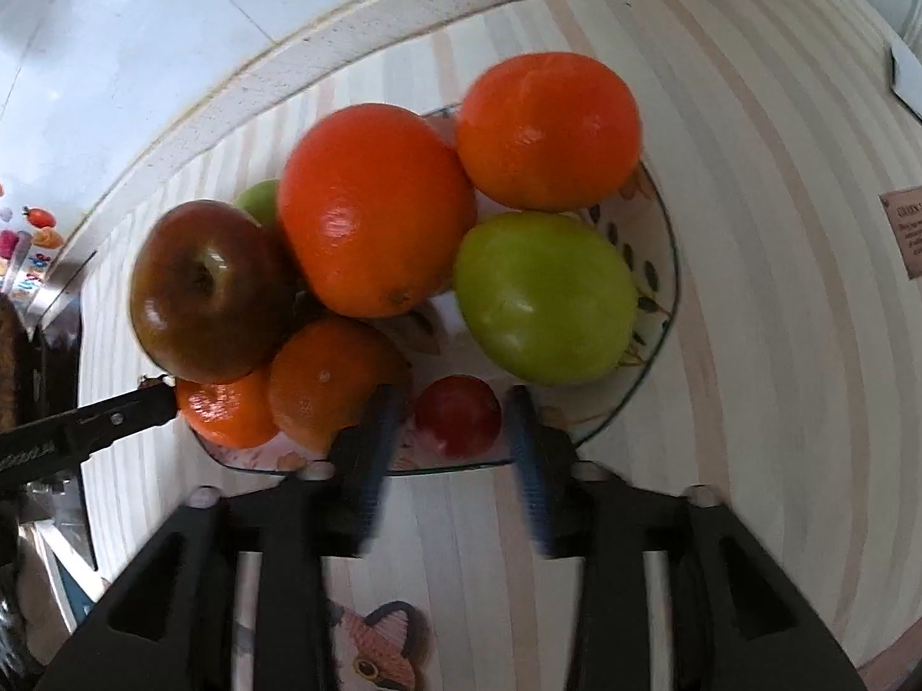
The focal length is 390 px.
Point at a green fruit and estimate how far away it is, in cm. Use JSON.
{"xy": [543, 297], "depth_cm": 10.5}
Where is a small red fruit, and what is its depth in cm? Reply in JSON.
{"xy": [458, 415], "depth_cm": 10.8}
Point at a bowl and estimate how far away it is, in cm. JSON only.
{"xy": [660, 335], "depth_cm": 11.7}
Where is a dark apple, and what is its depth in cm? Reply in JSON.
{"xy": [209, 291], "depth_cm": 10.3}
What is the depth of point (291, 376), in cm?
12.4
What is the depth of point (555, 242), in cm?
10.7
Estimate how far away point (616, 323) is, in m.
0.106
